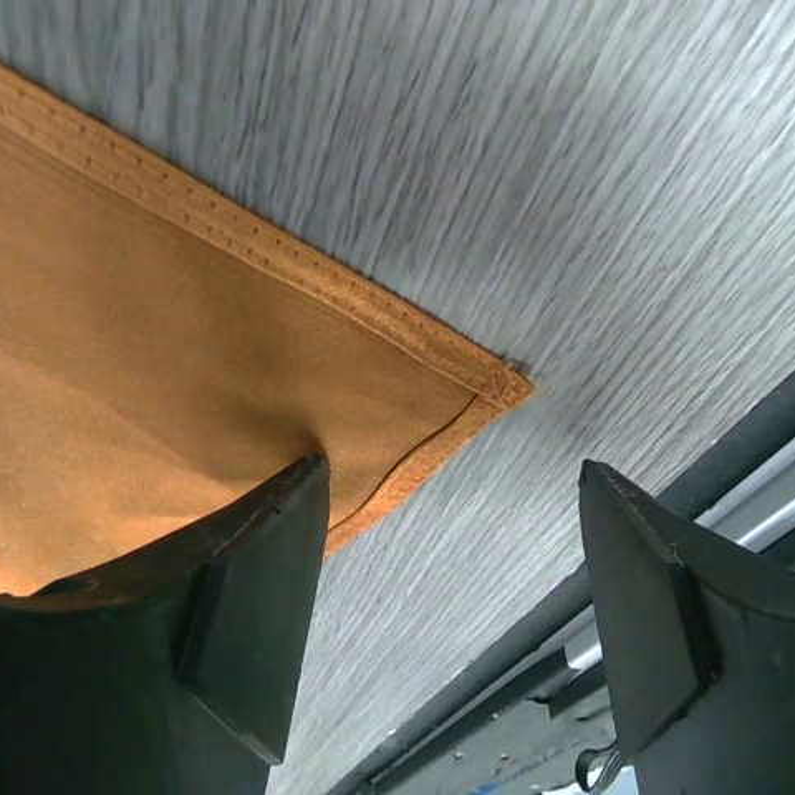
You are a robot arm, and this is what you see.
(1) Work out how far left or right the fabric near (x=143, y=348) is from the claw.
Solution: left by 58 millimeters
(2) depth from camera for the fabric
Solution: roughly 121 millimeters
